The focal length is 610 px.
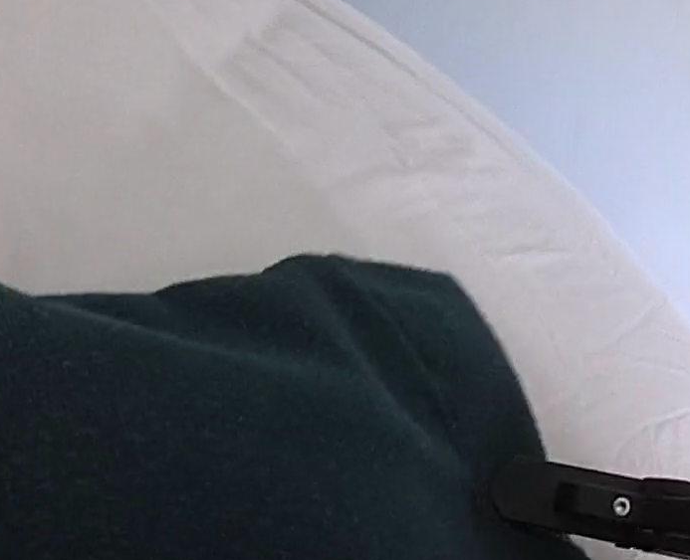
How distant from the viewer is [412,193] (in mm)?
314

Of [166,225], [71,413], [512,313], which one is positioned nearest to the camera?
[71,413]

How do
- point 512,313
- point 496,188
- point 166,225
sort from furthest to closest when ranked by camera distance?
point 496,188, point 512,313, point 166,225

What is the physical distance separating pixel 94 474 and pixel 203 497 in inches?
0.86

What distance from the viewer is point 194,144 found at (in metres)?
0.265

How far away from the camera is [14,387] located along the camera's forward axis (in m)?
0.106

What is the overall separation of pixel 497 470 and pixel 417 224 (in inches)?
6.20

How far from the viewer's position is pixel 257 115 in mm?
310

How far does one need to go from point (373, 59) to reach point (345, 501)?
385 mm

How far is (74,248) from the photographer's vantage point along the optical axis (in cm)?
18.8

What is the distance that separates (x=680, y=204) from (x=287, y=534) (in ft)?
3.317

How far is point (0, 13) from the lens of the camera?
306 millimetres

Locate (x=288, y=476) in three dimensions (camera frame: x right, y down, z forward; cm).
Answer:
(-1.1, 4.0, 12.0)

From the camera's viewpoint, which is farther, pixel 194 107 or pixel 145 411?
pixel 194 107

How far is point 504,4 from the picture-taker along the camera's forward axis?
3.505 feet

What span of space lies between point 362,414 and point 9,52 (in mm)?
267

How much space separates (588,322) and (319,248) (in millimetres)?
152

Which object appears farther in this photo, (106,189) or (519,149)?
(519,149)

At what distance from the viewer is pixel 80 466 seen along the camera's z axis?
4.09 inches

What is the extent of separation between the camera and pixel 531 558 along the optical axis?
0.500 feet

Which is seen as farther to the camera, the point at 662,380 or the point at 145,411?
the point at 662,380

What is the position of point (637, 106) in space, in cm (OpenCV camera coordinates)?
(50.5, -31.6, 93.8)

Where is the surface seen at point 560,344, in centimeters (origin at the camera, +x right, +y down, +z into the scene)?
(10.4, 2.7, 28.2)
